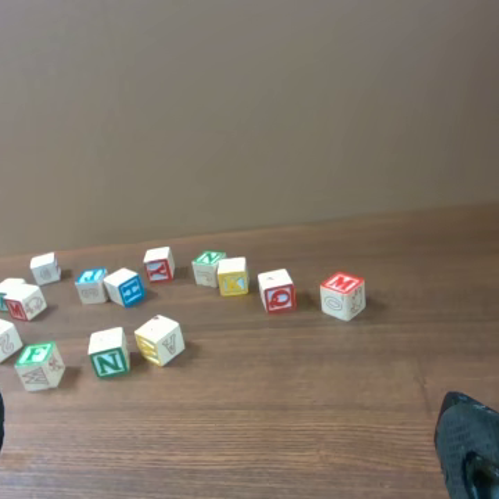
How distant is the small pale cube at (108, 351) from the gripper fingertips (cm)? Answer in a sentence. The distance separating the small pale cube at (108, 351) from the fingertips is 31.2 centimetres.
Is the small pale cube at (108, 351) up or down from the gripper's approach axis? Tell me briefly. You'd move down.
